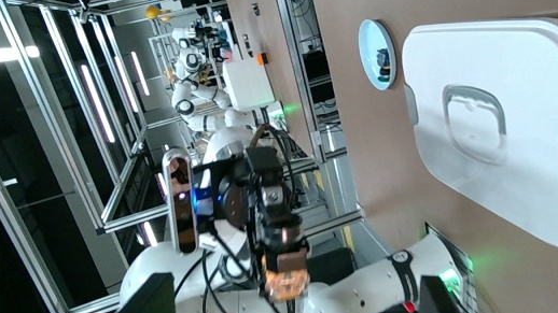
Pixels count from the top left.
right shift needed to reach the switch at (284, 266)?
Nope.
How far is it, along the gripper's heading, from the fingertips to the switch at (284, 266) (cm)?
About 16.4 centimeters.
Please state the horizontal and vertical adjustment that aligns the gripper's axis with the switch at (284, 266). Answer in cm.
2.2 centimeters left, then 6.7 centimeters down.
